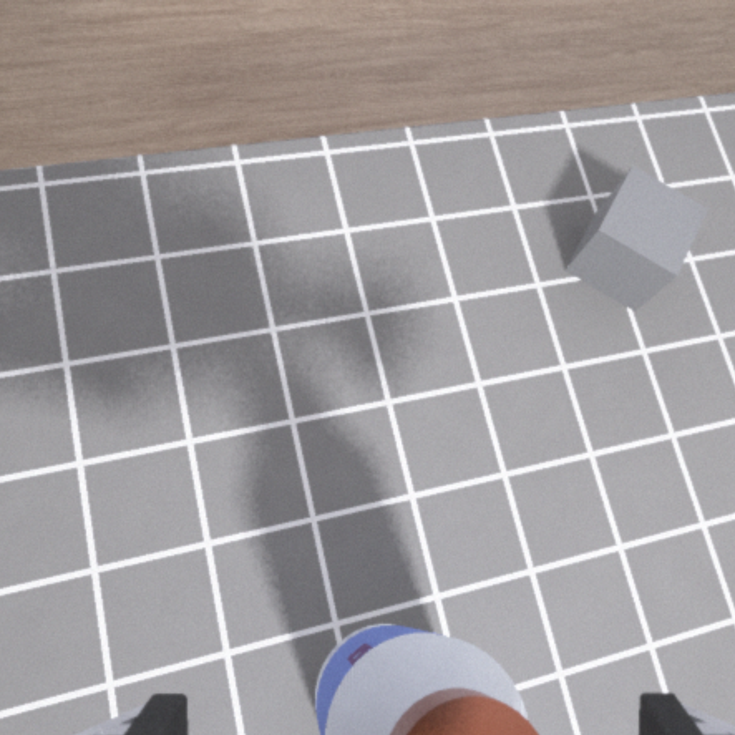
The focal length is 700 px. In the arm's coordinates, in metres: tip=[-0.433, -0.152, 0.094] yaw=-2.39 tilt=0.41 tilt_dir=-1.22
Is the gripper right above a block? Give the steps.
Block: at (637, 239)
Spot straight below the gripper: (405, 718)
Offset right in the image ≈ 0.104 m
Offset up in the image ≈ 0.158 m
Image right, in the arm's axes = (cos(yaw), sin(yaw)) = (cos(-2.39), sin(-2.39)) = (-0.731, -0.683)
Image up, in the arm's axes = (-sin(yaw), cos(yaw)) = (0.683, -0.731)
Move = offset right * image right + offset up * image up = 0.104 * (-0.731, -0.683) + 0.158 * (0.683, -0.731) = (0.032, -0.187) m
Target = tip + move = (-0.433, -0.152) + (0.032, -0.187) = (-0.401, -0.339) m
Length of the move = sqrt(0.032^2 + (-0.187)^2) = 0.190 m
Lined up (within 0.02 m)? 0.190 >= 0.02, so no
